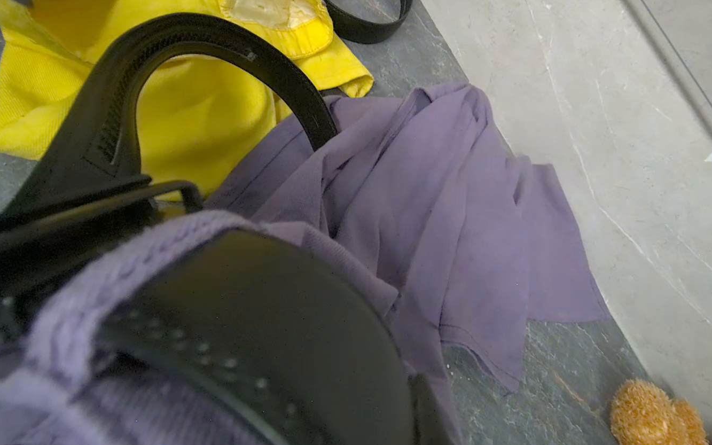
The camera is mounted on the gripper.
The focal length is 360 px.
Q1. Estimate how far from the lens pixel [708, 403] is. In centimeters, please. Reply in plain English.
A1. In camera coordinates, pixel [708, 403] has a depth of 46.9 cm.

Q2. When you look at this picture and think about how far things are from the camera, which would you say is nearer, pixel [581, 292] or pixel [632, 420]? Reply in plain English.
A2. In the comparison between pixel [581, 292] and pixel [632, 420], the closer to the camera is pixel [632, 420].

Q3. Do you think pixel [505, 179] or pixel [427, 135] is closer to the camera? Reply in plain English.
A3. Between pixel [505, 179] and pixel [427, 135], the one closer to the camera is pixel [427, 135].

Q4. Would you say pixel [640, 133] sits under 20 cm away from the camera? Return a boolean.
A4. false

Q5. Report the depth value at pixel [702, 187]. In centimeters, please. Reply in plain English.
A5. Pixel [702, 187] lies at roughly 37.1 cm from the camera.

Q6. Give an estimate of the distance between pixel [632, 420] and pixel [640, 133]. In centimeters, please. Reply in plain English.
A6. A string stretched from pixel [632, 420] to pixel [640, 133] would measure 30.8 cm.

